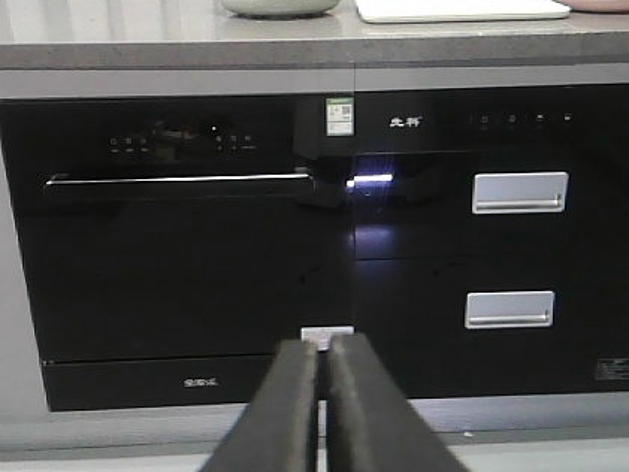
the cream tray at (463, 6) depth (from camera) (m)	1.4
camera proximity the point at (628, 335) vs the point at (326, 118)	point at (326, 118)
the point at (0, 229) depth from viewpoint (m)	1.3
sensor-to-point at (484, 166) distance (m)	1.3
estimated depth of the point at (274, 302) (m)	1.4
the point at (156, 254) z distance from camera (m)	1.3
